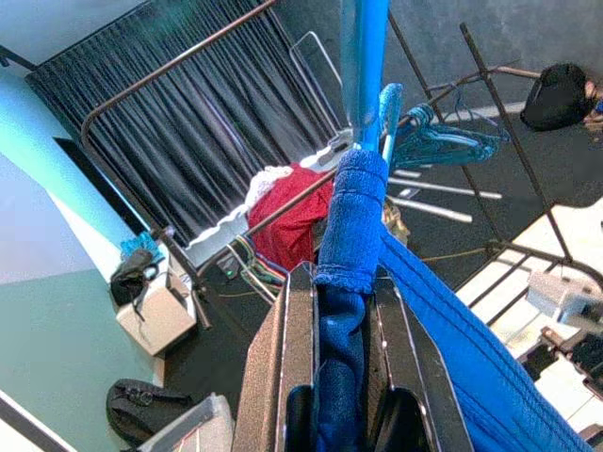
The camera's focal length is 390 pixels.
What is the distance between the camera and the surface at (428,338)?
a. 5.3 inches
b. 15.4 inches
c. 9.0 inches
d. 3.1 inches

d. 3.1 inches

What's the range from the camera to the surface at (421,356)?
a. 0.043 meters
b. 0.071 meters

b. 0.071 meters

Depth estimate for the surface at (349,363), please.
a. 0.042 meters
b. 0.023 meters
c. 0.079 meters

c. 0.079 meters

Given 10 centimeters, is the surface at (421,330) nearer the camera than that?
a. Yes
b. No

a. Yes

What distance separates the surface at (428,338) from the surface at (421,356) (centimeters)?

0.8 centimeters

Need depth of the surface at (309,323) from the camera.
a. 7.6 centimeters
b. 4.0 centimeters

a. 7.6 centimeters

